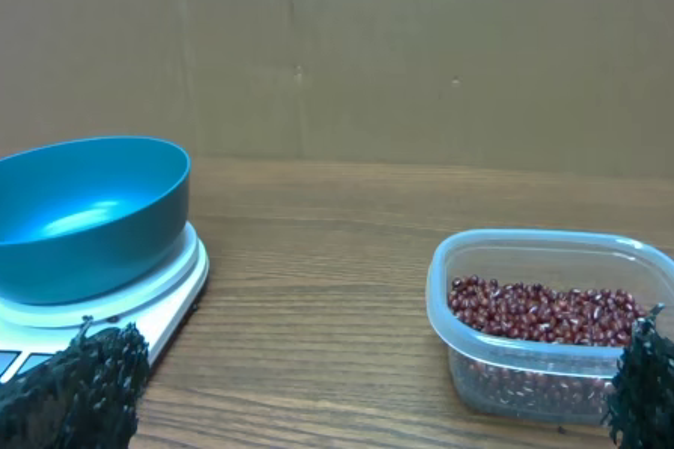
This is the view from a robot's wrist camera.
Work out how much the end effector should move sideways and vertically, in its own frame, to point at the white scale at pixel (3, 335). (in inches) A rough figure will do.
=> 10 to the left, 6 down
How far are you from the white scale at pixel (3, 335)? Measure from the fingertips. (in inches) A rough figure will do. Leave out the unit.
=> 14
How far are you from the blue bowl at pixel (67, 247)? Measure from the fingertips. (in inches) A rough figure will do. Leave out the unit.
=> 11
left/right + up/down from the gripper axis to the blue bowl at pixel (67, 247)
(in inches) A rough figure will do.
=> 8 to the left, 4 down
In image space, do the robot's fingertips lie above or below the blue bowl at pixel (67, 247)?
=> below
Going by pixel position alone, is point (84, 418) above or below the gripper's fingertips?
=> below
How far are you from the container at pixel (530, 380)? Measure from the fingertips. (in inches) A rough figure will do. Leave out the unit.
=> 8
